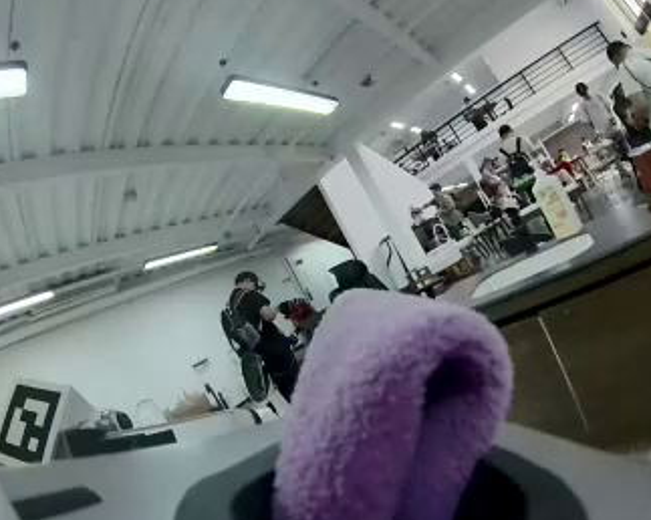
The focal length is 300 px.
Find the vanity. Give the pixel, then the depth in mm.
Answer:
(603, 317), 586 mm

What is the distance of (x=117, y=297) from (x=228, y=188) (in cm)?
263.0

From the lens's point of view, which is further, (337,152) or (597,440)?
(337,152)

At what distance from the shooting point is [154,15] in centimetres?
146.9

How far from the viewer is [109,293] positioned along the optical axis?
456.0 cm

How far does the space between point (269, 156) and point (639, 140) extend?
13.750 feet

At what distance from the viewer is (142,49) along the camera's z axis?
1660 mm

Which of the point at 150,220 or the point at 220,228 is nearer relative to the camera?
the point at 150,220

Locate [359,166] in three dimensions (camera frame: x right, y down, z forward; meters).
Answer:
(0.447, -1.292, 4.068)

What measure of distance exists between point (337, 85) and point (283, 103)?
3.223 feet

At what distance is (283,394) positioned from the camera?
3.014m

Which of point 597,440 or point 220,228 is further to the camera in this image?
point 220,228

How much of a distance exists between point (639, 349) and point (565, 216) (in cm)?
53.4

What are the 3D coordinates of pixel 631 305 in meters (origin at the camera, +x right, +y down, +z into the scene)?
(0.764, 0.120, 0.529)

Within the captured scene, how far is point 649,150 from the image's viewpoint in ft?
5.451

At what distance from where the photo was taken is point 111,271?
4.346m

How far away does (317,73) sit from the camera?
2.762 metres

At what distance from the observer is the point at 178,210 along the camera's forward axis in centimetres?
406.8
